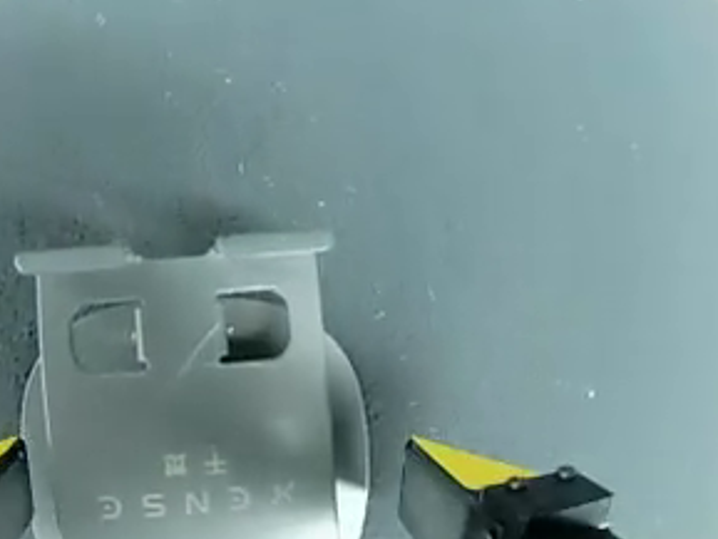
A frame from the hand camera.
the silver metal phone stand at x=187, y=453 camera range ... 3.8 in
camera range to the spot at pixel x=65, y=262 ... 3.3 in
the spot at pixel x=202, y=28 depth value ... 5.1 in
depth at the spot at pixel x=527, y=18 ... 6.6 in
less depth (the spot at pixel x=535, y=269 vs the spot at pixel x=349, y=495) ... the spot at pixel x=349, y=495
farther from lens, the spot at pixel x=249, y=249 or the spot at pixel x=311, y=199 ... the spot at pixel x=311, y=199
the silver metal phone stand at x=187, y=453 → the spot at pixel x=65, y=262 length ... 1.8 in
estimated 3D distance, the spot at pixel x=527, y=18 to the spot at pixel x=202, y=28 ... 4.5 in
